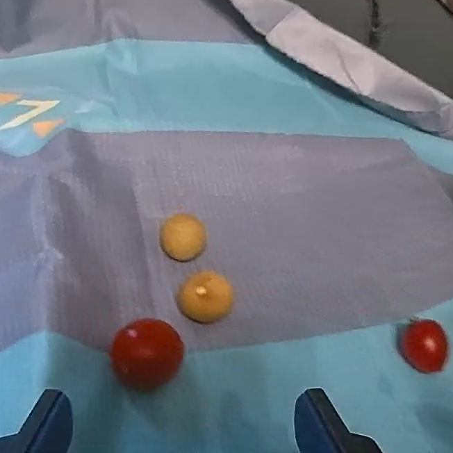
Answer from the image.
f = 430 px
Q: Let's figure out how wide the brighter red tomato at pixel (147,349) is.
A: About 3.2 cm
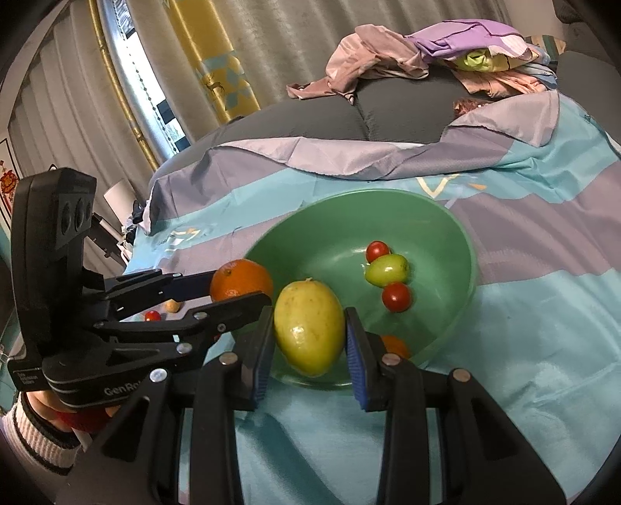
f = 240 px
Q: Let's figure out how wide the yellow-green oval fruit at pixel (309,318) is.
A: About 3.1 cm
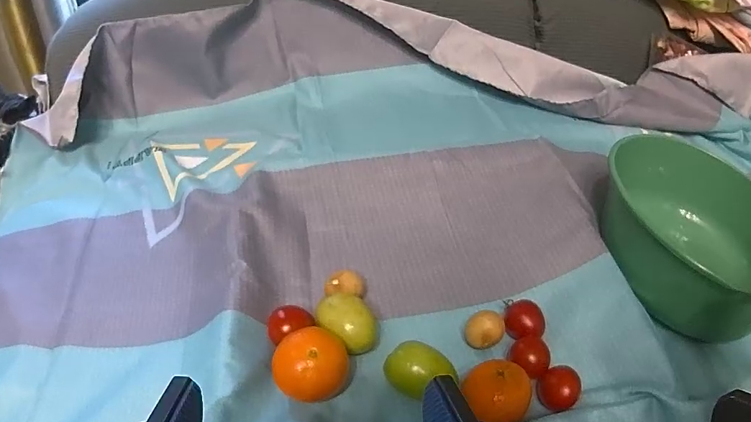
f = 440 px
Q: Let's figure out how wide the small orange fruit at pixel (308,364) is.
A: About 4.5 cm
